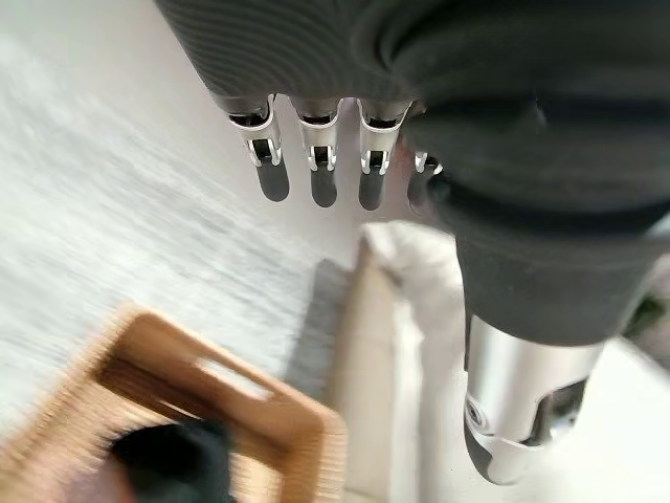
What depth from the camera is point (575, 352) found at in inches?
2.83

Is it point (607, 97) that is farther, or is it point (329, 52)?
point (329, 52)

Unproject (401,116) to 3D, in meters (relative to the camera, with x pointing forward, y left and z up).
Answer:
(0.138, -0.025, 0.064)

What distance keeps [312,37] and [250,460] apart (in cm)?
53.4

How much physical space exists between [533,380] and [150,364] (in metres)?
0.483

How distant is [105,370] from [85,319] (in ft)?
0.397

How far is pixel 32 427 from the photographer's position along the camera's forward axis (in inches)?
12.14

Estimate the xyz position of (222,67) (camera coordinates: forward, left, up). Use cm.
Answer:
(7.9, 2.9, 4.9)

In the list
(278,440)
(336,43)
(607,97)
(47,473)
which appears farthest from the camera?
(278,440)

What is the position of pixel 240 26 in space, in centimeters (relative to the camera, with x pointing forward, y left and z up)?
(6.7, 2.1, 4.9)

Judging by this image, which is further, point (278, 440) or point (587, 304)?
point (278, 440)

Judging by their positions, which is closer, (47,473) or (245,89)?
(245,89)

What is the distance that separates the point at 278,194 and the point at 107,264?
0.518 metres

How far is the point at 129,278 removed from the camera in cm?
56.0

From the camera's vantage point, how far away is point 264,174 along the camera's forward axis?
0.163m

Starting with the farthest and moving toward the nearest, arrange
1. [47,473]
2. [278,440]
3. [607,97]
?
[278,440] > [47,473] > [607,97]

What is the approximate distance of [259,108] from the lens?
0.120 m

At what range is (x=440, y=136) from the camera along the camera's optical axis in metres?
0.061

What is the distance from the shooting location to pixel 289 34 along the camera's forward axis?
6.6 centimetres

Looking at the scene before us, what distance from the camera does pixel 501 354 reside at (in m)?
0.080

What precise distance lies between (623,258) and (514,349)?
3.1 centimetres

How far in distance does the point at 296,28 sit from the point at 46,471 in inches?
18.21

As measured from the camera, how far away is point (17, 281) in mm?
466
